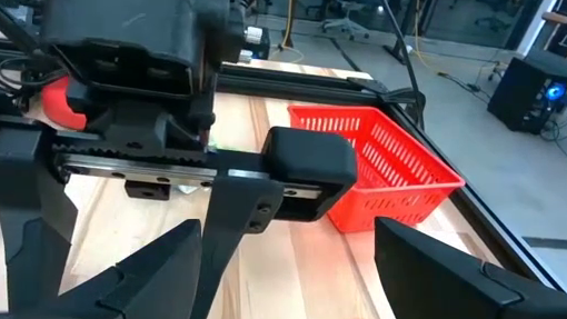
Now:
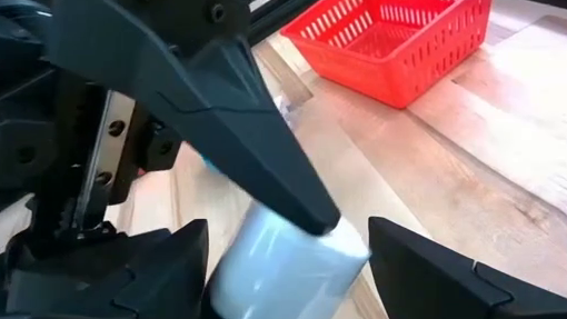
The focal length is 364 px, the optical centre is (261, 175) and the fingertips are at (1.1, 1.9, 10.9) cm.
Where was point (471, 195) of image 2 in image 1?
out of view
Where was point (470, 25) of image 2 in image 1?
[421, 206]
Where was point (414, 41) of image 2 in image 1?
[383, 192]
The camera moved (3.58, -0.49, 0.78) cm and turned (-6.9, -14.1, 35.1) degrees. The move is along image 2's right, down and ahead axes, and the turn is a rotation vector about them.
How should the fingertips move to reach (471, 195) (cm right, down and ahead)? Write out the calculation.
Match in image 1: out of view, so can't triangulate
Depth by eye ≈ 20.8 cm
Right of the camera ≈ 12.2 cm
Down from the camera ≈ 1.1 cm
Offset = (right, down, depth) - fingertips = (12.2, 1.1, 20.8) - (1.1, 1.9, 10.9) = (11.1, -0.8, 9.9) cm
Between the fingers? no
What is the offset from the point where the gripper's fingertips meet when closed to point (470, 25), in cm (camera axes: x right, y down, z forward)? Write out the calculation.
Match in image 1: (421, 206)
Lens distortion: small
Corrected for the turn = (421, 206) rotated by (6.9, 14.1, -35.1) degrees = (513, 22)
Parallax in x = 513 - 470 = 43 px
Pixels from centre = 513 - 261 = 252 px
Depth = (focal length * move right - pixels from centre * move ahead) / parallax = (364 * 3.58 - 252 * 0.78) / 43 = (1303.12 - 196.56) / 43 = 1106.56 / 43 = 25.7 cm
Right of the camera ≈ 15.0 cm
Down from the camera ≈ -10.8 cm
Offset = (right, down, depth) - fingertips = (15.0, -10.8, 25.7) - (1.1, 1.9, 10.9) = (13.9, -12.7, 14.8) cm
Between the fingers? no
